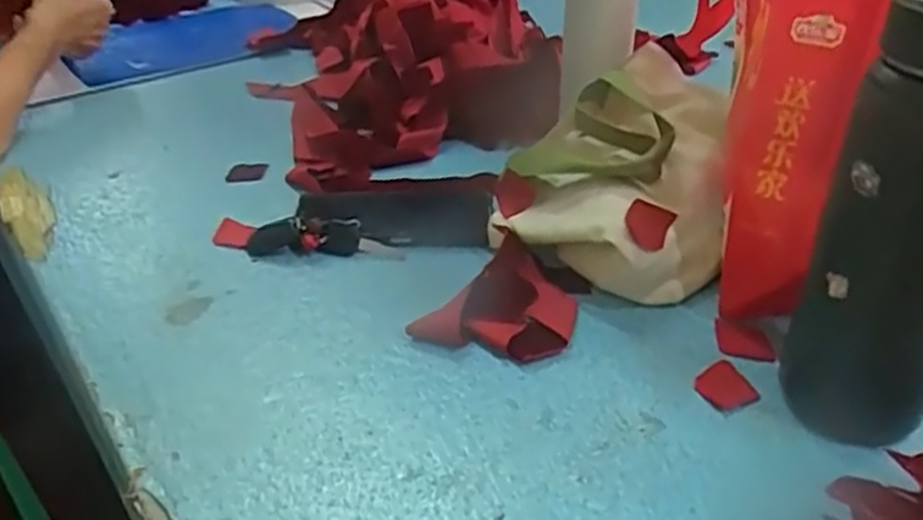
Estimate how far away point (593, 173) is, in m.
0.585
